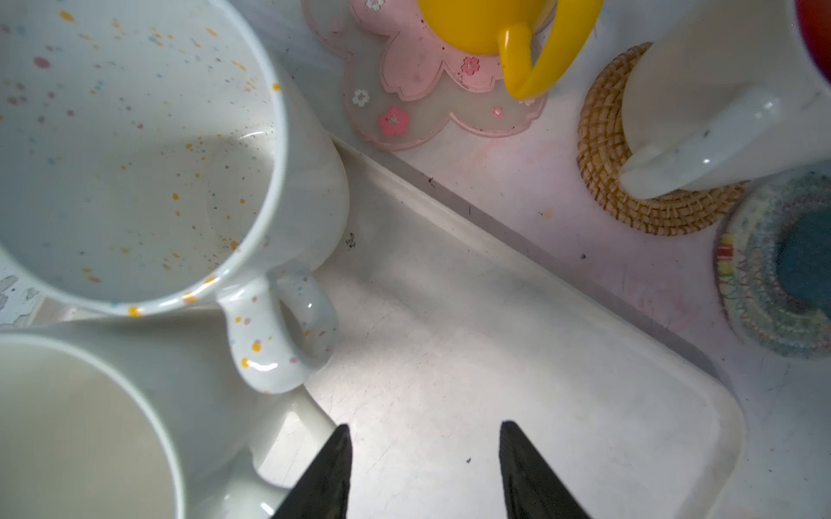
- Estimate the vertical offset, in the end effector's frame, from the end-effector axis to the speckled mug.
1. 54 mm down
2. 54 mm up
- 2
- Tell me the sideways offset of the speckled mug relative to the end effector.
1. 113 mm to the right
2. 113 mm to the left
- 2
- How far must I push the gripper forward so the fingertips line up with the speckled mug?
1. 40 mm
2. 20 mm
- 1
